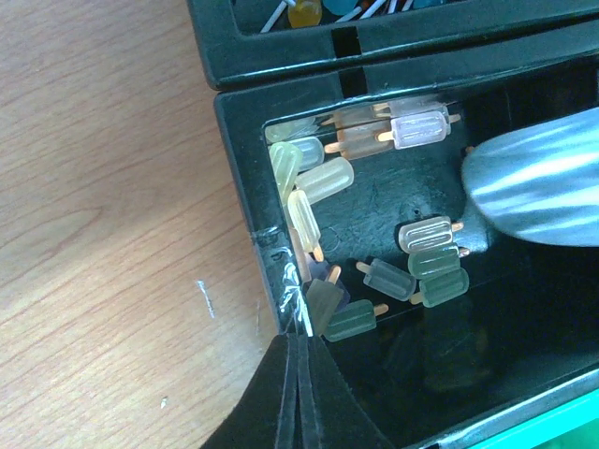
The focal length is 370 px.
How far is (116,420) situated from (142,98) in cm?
14.2

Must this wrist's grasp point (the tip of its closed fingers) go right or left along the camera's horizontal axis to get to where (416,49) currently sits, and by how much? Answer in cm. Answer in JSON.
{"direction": "right", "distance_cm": 3.0}

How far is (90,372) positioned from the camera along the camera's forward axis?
0.158m

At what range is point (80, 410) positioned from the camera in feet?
0.523

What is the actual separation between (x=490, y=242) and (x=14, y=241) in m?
0.222

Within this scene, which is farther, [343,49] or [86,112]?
[86,112]

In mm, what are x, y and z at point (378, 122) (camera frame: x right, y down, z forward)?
(37, -47, 166)

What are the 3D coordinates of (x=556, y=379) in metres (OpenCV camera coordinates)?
(0.091, 0.054, 0.127)

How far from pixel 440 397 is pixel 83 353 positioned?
146 millimetres

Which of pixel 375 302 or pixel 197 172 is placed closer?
pixel 197 172

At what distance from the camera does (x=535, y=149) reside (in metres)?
0.142

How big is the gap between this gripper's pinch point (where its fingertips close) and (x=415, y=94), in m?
0.076

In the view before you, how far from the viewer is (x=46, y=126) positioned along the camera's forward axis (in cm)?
14.3

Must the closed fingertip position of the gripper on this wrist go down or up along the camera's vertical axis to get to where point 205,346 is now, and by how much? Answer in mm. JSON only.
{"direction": "down", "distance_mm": 22}

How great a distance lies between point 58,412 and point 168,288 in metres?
0.071

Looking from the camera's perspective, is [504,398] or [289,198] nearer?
[504,398]

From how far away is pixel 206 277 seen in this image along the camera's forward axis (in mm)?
166

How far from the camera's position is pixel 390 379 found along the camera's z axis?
0.147m

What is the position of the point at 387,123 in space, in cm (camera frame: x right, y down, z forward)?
(4.2, -4.8, 16.8)

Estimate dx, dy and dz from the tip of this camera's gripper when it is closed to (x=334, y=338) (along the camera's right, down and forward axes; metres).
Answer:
(0.018, 0.019, 0.080)

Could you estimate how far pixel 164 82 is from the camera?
152mm

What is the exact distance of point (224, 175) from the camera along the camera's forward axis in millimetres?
162

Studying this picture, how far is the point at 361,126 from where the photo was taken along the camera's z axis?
0.165 m

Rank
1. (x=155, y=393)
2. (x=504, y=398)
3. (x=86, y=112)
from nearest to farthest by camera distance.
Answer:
(x=504, y=398) < (x=86, y=112) < (x=155, y=393)

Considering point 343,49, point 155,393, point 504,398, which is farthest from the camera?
point 155,393

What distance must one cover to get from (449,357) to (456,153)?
0.323ft

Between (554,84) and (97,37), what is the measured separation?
0.189 metres
